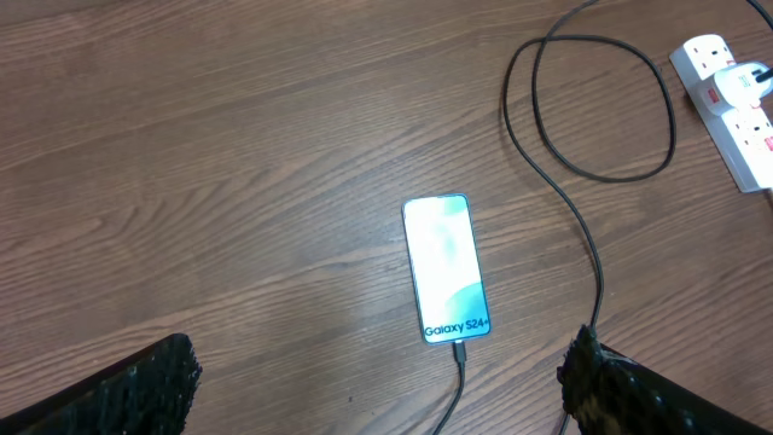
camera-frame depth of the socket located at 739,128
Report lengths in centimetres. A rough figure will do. ~48 cm
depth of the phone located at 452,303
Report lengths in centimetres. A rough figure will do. ~43 cm
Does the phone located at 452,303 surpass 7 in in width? no
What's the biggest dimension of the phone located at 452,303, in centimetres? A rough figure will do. ~16 cm
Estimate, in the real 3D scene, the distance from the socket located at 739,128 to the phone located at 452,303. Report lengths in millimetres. ~419 mm
